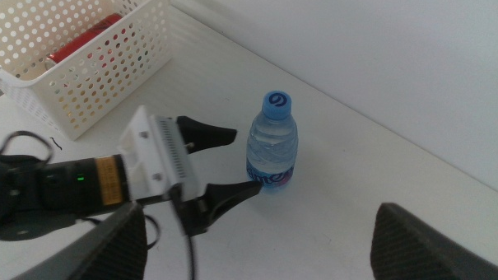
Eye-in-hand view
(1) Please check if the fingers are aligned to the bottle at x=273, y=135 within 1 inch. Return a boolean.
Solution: false
